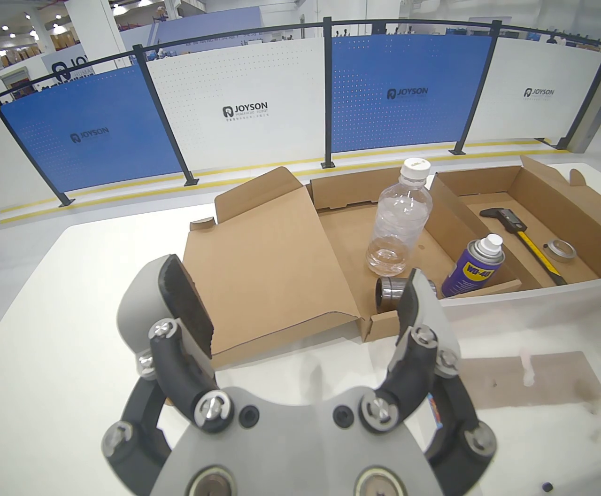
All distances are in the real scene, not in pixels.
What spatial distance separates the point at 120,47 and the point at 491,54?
3156mm

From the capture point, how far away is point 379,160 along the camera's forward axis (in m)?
2.271

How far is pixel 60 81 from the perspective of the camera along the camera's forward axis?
159.9 centimetres

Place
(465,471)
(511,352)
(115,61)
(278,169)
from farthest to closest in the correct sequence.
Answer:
(115,61)
(278,169)
(511,352)
(465,471)

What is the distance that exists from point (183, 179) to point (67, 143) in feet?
3.476

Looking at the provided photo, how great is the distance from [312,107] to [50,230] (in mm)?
2727

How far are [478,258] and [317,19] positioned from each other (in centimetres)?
227.3

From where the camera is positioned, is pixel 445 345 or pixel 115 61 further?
pixel 115 61

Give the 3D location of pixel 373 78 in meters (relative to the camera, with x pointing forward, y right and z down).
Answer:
(1.831, 0.656, -1.507)

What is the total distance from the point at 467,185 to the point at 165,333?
2.074 feet

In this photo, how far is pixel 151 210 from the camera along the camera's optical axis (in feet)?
6.635

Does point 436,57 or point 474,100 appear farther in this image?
point 474,100

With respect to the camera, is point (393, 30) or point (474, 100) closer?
point (393, 30)

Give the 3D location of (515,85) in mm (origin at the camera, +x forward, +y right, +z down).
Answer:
(1851, 2045, -1590)

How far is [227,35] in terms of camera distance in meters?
1.601

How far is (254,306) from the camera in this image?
1.019 feet

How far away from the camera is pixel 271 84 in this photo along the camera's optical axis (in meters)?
1.813

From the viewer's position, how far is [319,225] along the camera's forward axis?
0.371m

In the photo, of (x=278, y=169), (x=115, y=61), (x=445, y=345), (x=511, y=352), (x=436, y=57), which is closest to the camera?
(x=445, y=345)

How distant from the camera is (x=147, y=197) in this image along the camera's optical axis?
219.4cm

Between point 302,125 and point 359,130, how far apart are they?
0.566 metres

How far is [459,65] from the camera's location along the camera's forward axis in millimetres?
1761

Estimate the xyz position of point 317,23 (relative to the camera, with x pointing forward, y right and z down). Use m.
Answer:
(1.595, 0.168, -1.765)
